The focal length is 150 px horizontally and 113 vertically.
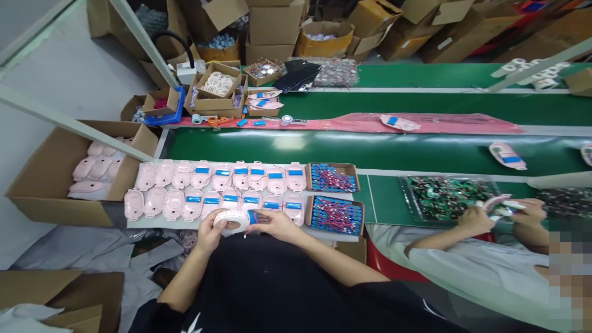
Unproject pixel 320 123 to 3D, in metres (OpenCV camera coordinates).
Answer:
(0.127, -0.330, 1.018)

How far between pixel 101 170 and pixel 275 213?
112.9cm

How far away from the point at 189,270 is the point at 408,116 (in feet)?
4.776

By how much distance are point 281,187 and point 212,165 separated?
1.267ft

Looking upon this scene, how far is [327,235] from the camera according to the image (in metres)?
0.760

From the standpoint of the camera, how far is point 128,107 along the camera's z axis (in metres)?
0.940

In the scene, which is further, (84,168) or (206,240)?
(84,168)

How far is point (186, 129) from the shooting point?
884 millimetres

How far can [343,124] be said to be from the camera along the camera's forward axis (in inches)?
41.83

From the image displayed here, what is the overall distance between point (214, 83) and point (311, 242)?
3.310 ft

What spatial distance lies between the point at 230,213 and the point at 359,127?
99.2cm

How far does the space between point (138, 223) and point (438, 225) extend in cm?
143.7

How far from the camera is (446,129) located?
1.210m

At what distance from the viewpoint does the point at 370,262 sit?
1.200 metres

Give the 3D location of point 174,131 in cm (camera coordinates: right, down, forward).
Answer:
(-79.6, -32.4, 84.9)

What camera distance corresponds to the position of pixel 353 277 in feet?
1.234

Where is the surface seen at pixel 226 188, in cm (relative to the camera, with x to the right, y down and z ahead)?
(-33.3, 14.5, 69.7)

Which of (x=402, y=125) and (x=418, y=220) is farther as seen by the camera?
(x=402, y=125)

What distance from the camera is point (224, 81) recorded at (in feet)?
2.538

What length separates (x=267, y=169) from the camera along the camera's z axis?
795mm
